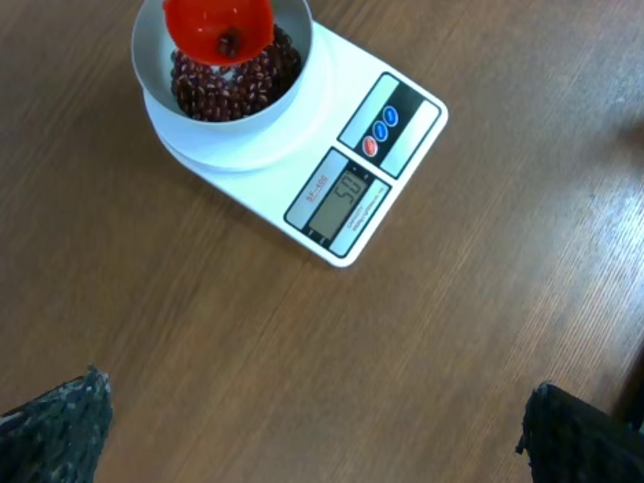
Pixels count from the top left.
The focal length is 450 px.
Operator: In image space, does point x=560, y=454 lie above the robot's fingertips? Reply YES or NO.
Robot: NO.
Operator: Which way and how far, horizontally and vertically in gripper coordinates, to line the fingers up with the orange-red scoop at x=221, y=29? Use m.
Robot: 0.062 m left, 0.073 m up.
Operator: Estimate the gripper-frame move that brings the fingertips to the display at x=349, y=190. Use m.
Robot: 0.019 m right, 0.038 m down, 0.252 m forward.
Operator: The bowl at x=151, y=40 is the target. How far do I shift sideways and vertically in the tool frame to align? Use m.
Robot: 0.120 m left, 0.066 m up.
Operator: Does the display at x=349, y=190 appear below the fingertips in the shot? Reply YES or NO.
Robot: NO.
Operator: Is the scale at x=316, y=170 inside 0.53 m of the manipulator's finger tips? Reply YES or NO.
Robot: YES.
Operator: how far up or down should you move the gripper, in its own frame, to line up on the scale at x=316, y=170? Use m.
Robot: 0.024 m down.
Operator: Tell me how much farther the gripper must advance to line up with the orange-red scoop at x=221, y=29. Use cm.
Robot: Around 22.8 cm.
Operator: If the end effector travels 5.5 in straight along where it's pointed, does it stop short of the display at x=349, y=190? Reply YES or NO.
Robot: YES.
